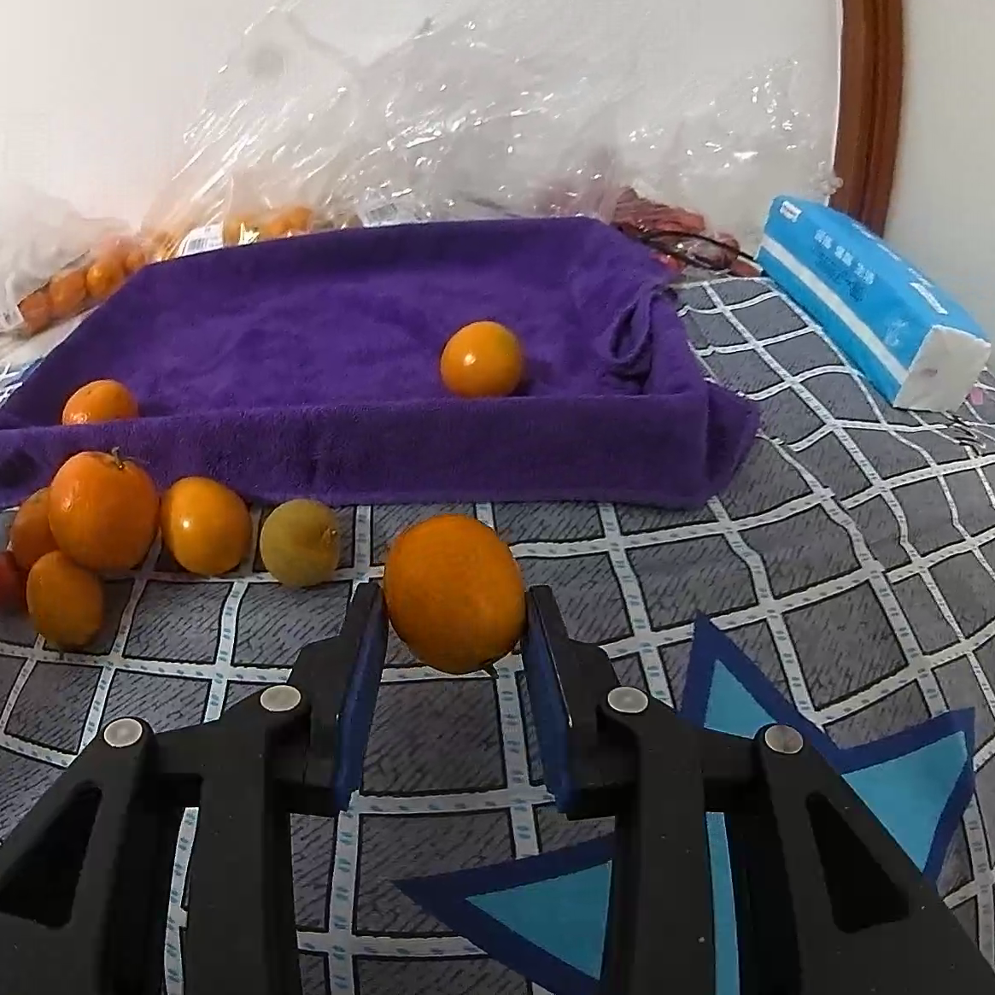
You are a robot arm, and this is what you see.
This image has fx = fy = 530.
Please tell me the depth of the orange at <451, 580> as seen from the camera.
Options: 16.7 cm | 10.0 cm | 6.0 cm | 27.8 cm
10.0 cm
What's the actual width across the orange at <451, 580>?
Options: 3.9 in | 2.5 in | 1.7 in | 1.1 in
1.1 in
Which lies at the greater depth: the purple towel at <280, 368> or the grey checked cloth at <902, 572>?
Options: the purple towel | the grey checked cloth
the purple towel
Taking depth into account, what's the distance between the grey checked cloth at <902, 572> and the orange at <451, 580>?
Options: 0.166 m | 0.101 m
0.166 m
